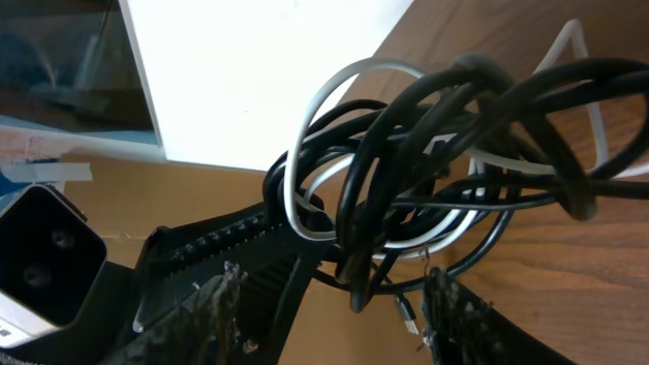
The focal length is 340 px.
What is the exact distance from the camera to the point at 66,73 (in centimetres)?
68.3

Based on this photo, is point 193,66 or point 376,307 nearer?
point 376,307

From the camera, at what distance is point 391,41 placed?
0.469 m

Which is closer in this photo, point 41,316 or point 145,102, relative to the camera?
point 41,316

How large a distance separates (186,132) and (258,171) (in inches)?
10.91

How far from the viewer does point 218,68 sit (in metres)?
0.564

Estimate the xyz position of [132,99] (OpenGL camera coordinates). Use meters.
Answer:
(-0.446, 0.192, -0.767)

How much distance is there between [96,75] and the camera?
0.680 metres

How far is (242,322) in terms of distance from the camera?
0.459 feet

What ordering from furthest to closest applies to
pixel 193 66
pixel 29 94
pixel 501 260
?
pixel 29 94, pixel 193 66, pixel 501 260

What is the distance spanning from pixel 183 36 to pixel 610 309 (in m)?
0.558

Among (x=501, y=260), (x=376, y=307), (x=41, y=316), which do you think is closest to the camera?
(x=41, y=316)

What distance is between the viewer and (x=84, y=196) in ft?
2.822

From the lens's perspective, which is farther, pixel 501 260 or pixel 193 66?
pixel 193 66

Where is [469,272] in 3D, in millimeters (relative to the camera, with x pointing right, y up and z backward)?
(125, -78, -290)

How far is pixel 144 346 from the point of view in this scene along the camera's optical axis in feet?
0.198

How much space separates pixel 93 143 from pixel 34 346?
37.49 inches

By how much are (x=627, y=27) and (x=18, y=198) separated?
1.022 ft

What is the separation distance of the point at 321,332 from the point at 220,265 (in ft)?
1.769

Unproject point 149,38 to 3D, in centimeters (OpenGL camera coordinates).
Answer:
(-26.5, 21.8, -49.9)

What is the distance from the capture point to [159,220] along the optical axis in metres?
0.905

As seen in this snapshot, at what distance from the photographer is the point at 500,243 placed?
26.4 centimetres
